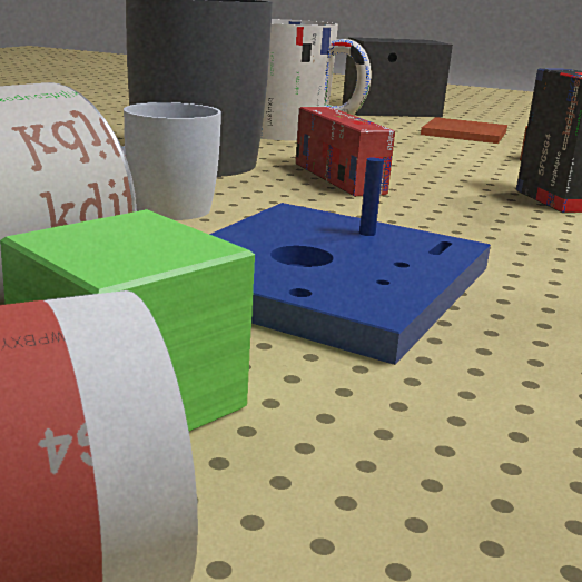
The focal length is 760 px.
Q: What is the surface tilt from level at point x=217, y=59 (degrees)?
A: 89°
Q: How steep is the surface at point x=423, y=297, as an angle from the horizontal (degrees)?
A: 1°
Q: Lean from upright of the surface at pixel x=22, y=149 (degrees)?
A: 41°
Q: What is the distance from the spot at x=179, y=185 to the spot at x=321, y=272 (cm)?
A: 11 cm
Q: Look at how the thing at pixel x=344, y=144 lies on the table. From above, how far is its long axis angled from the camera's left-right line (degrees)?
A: 67°
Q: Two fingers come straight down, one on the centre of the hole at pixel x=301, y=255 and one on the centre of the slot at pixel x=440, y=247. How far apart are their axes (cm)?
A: 6 cm
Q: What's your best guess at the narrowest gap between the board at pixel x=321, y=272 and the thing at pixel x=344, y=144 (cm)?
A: 7 cm
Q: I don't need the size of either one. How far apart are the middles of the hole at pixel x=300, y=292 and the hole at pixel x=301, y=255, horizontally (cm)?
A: 4 cm
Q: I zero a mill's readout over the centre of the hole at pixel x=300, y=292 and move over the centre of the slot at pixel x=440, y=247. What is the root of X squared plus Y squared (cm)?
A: 8 cm
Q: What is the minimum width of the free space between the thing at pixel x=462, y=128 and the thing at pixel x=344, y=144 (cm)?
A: 15 cm
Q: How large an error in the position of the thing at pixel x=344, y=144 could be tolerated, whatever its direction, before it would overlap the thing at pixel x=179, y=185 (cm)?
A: 8 cm
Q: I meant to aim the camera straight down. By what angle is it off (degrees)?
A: 68°
